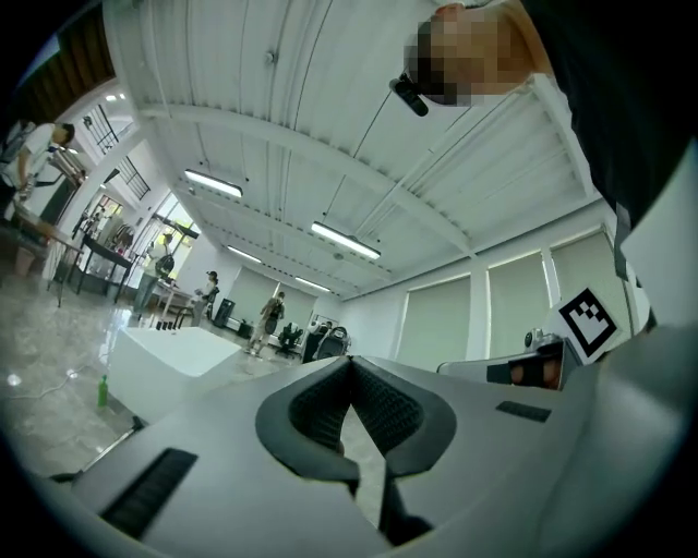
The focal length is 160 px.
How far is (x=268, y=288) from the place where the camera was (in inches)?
203.96

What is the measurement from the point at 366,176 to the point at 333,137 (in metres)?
0.552

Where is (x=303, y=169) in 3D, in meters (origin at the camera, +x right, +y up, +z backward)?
(-0.596, 1.426, -1.878)

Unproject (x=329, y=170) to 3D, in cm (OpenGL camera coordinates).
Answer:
(-24.3, 133.8, -181.5)

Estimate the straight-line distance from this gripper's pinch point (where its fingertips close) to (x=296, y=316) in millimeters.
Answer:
5759

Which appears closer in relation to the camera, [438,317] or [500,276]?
[500,276]

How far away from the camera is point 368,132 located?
129.7cm

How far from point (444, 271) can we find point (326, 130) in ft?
9.124

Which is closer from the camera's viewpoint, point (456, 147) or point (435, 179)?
point (456, 147)

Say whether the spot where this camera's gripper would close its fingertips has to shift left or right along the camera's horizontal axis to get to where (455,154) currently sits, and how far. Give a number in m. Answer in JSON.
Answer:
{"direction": "right", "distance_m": 1.014}

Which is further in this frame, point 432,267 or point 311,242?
point 311,242

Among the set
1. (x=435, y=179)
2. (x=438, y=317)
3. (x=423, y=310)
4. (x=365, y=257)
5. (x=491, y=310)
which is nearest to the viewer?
(x=435, y=179)

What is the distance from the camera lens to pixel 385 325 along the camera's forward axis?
3691mm

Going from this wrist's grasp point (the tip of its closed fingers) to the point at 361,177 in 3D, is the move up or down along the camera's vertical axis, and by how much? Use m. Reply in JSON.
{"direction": "up", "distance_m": 1.147}

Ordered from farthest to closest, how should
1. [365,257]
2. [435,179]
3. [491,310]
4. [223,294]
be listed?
1. [223,294]
2. [365,257]
3. [491,310]
4. [435,179]

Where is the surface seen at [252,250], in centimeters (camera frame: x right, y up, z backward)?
(-297.4, 88.2, -460.0)

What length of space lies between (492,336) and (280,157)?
3566 mm

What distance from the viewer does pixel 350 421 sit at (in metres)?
2.042

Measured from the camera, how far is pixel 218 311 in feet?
15.768

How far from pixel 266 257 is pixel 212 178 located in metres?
3.013

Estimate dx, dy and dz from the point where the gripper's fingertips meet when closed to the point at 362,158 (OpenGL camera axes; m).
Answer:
(0.135, 1.382, -1.472)

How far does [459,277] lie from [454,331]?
2.931 ft

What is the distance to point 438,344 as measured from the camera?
2372 millimetres

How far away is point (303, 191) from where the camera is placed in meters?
2.245

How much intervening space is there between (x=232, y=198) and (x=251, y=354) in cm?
375.2

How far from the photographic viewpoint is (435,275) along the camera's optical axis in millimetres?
2917

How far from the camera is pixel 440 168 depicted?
55.42 inches
